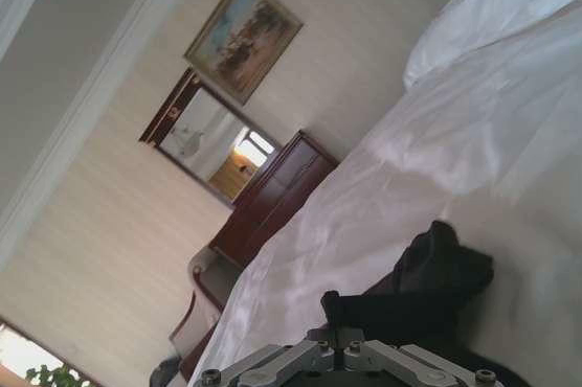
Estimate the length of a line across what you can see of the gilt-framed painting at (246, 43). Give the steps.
True span ~ 61.1 cm
Edge pixels: (209, 17), (273, 62)
Span in pixels = sqrt((273 - 209)**2 + (62 - 17)**2) = 78 px
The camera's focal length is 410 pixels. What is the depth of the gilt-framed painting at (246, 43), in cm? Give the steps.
Distance = focal length * true span / span in pixels = 410 * 61.1 / 78 = 321.2 cm
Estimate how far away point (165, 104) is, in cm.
336.1
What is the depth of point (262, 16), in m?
3.231
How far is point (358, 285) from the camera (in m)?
0.461
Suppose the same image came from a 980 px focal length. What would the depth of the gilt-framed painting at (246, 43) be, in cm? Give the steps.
Distance = focal length * true span / span in pixels = 980 * 61.1 / 78 = 767.7 cm
